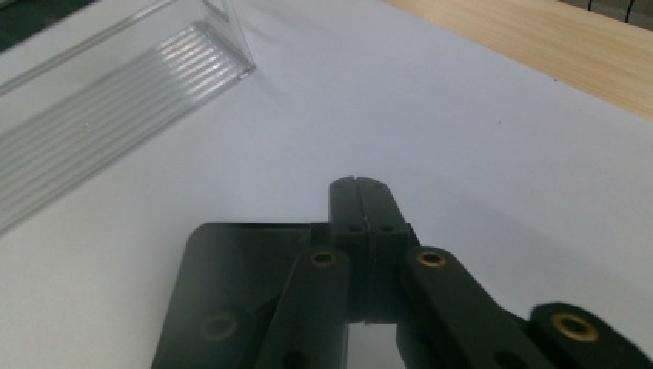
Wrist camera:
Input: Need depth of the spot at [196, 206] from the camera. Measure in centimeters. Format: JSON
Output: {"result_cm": 19.9}
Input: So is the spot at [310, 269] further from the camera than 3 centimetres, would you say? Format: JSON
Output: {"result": true}
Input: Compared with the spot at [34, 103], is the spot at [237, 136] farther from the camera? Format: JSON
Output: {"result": false}
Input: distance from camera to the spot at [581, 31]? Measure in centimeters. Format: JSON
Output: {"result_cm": 24.7}
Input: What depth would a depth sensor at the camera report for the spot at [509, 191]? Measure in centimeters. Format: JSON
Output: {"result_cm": 17.3}
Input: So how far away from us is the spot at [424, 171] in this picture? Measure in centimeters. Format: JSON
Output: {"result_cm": 18.7}
